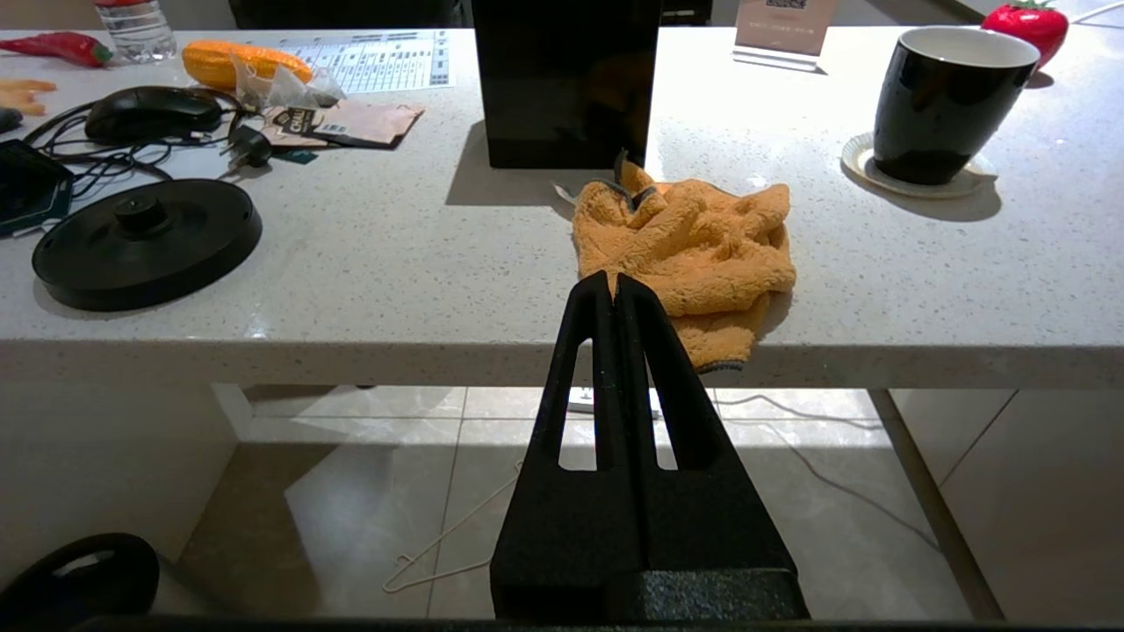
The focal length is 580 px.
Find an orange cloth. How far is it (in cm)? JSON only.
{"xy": [694, 251], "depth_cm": 37.6}
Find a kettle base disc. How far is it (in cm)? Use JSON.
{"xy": [145, 241], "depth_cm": 38.1}
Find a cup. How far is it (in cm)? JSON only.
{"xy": [947, 100], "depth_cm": 41.2}
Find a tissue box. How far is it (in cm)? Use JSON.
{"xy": [566, 80], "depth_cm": 44.0}
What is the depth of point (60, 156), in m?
0.502
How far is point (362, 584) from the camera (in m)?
1.153
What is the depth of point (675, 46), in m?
0.710
